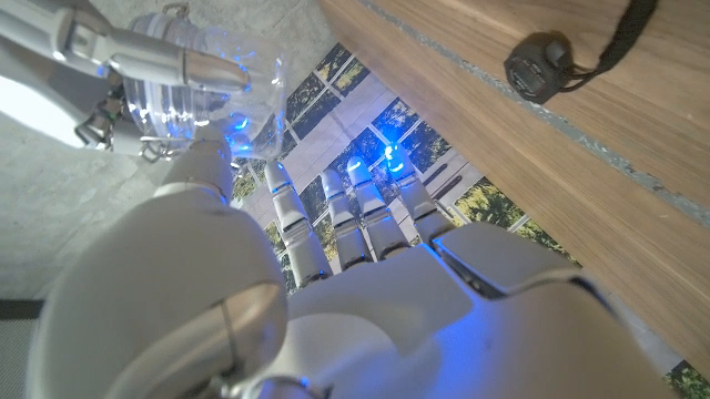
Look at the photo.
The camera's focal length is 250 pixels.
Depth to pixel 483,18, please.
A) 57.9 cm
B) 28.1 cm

B

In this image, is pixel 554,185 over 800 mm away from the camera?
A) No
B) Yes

A

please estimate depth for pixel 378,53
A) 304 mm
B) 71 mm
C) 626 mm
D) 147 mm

C

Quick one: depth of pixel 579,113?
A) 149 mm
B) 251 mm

B

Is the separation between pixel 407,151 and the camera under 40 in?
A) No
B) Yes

B

